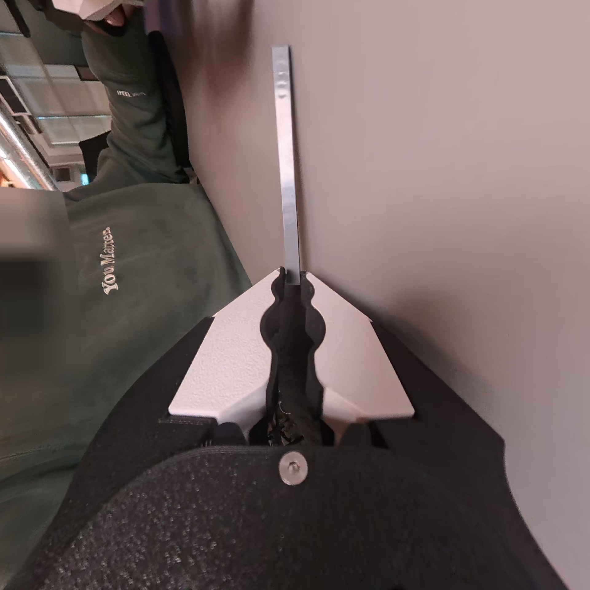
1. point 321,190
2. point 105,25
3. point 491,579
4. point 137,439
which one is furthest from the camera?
point 105,25

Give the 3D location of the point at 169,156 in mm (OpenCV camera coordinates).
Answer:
(-236, -260, 464)

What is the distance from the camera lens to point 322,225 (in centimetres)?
14.3

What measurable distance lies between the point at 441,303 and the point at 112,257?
1.258 ft

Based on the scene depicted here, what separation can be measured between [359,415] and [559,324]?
0.184 ft

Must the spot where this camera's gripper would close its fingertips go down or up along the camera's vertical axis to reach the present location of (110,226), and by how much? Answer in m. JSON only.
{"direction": "up", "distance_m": 0.085}

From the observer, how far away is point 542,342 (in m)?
0.067

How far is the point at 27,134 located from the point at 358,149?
7453mm

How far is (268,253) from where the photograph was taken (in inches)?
9.38

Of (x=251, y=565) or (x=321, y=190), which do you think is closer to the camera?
(x=251, y=565)

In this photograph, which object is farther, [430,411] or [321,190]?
[321,190]

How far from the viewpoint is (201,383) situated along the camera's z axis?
0.071 m

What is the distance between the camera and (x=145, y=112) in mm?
382

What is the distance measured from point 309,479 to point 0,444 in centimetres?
34.2

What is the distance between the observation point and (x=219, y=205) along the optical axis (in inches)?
14.23

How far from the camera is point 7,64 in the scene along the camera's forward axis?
4.097 m

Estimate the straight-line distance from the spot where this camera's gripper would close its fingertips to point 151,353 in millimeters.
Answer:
232

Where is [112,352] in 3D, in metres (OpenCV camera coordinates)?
(-0.203, 0.064, 0.276)

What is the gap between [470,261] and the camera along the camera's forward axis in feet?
0.255

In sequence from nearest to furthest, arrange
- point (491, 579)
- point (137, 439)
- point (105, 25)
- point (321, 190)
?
point (491, 579) → point (137, 439) → point (321, 190) → point (105, 25)

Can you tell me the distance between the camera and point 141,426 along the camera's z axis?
0.060m

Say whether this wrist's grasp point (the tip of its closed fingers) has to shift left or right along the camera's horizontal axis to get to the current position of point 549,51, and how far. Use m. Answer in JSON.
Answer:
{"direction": "right", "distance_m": 0.053}

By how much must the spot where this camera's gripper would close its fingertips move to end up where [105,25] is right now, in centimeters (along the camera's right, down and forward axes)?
(-18.0, -24.1, 8.2)

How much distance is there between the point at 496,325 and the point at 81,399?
1.148 feet

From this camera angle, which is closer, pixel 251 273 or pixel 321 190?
pixel 321 190

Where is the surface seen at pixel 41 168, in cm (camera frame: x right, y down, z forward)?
(-469.1, -233.8, 457.7)

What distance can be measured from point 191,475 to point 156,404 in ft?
0.079
